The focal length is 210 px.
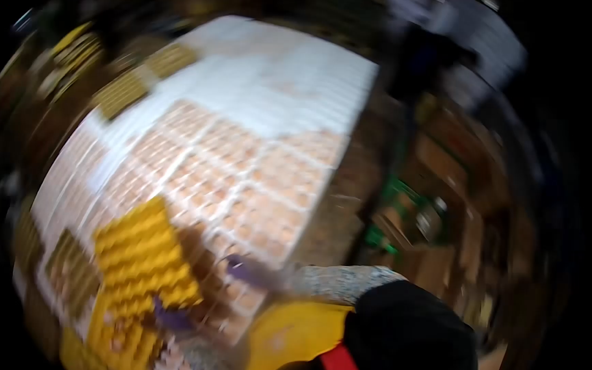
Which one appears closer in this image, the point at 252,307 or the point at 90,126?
the point at 252,307

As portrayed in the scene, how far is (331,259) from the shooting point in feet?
4.778

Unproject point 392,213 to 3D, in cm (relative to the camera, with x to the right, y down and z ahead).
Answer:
(68.5, 19.4, 136.4)

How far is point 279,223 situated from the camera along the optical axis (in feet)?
2.163

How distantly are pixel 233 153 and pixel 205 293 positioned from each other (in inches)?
19.31

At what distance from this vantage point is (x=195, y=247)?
22.91 inches

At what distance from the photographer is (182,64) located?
863 mm

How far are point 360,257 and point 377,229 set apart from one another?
240mm

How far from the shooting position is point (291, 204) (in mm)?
686

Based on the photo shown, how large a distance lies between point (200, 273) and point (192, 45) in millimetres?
1231

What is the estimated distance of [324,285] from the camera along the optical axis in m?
0.384

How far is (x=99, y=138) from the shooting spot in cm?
65.3

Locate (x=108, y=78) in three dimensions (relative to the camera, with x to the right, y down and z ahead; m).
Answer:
(-1.405, -0.837, 0.964)

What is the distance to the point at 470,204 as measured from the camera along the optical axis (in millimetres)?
1282

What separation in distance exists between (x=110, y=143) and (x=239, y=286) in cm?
81.8

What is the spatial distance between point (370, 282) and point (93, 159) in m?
1.132

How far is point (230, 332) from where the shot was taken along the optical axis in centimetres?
50.3

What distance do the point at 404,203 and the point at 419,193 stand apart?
178 millimetres

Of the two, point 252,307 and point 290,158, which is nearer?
point 252,307

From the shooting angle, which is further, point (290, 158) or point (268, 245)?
point (290, 158)

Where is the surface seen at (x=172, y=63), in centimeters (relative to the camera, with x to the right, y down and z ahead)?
(-65.0, -67.1, 85.4)
